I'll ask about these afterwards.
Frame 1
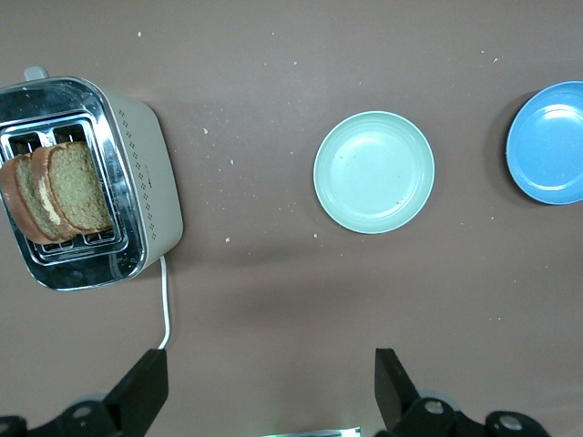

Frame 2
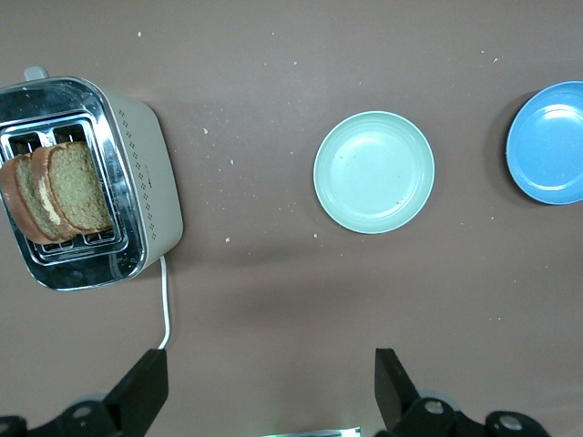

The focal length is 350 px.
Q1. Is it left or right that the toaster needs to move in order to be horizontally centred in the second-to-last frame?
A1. Right

